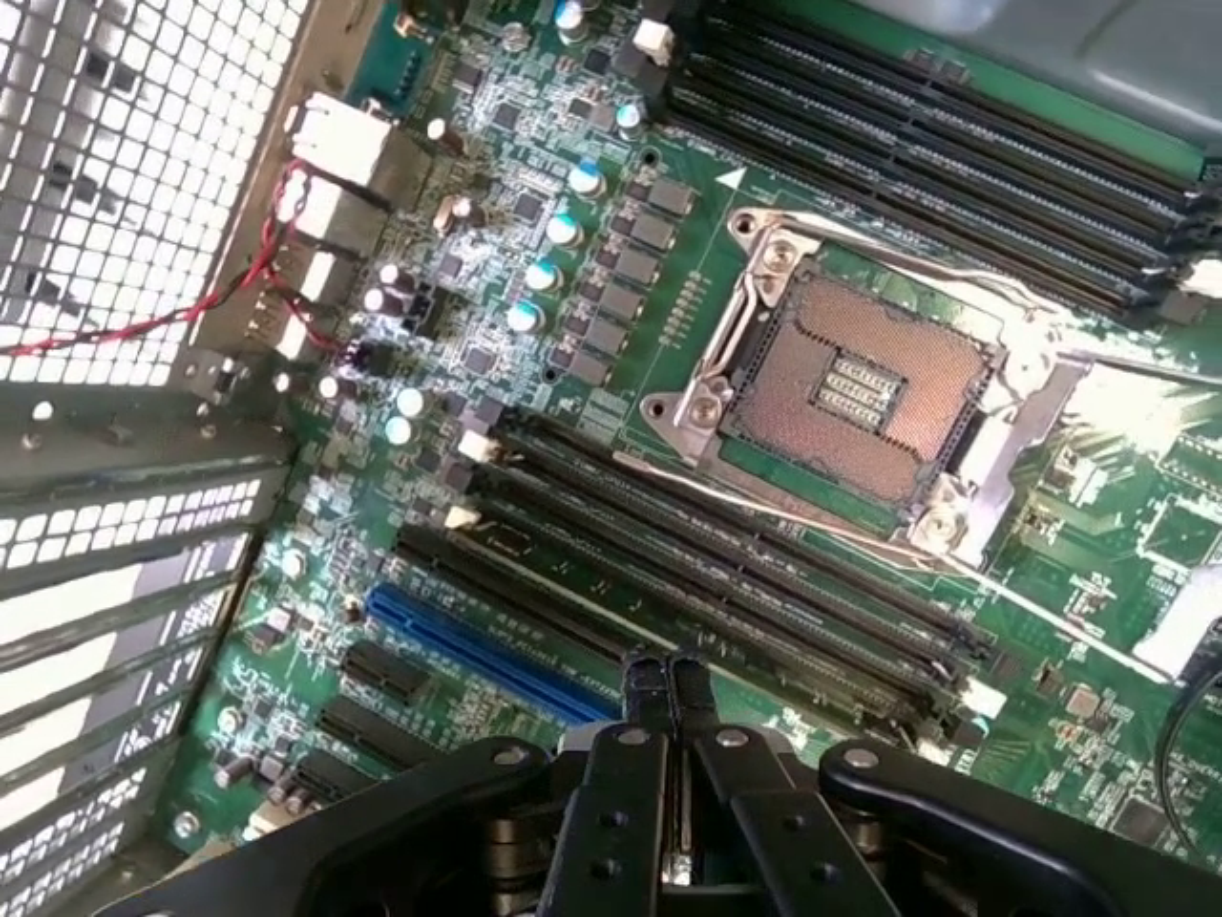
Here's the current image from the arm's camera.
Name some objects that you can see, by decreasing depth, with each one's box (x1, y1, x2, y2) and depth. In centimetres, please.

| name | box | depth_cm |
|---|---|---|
| black expansion slot | [294, 749, 376, 804] | 23.1 |
| black expansion slot | [317, 695, 435, 770] | 22.7 |
| black expansion slot | [340, 640, 430, 705] | 22.4 |
| blue expansion slot | [367, 585, 621, 724] | 21.8 |
| black memory slot | [395, 527, 640, 663] | 21.6 |
| black memory slot | [514, 447, 960, 682] | 21.5 |
| black memory slot | [496, 415, 991, 659] | 21.3 |
| black memory slot | [485, 504, 918, 722] | 20.8 |
| black memory slot | [479, 489, 939, 709] | 20.8 |
| green motherboard | [158, 0, 1222, 856] | 19.5 |
| black memory slot | [708, 29, 1184, 245] | 19.5 |
| black memory slot | [670, 96, 1140, 319] | 19.2 |
| black expansion slot | [655, 0, 1216, 319] | 19.1 |
| black memory slot | [687, 59, 1161, 283] | 19.0 |
| black memory slot | [712, 2, 1190, 208] | 18.8 |
| black cable | [1153, 659, 1222, 862] | 17.8 |

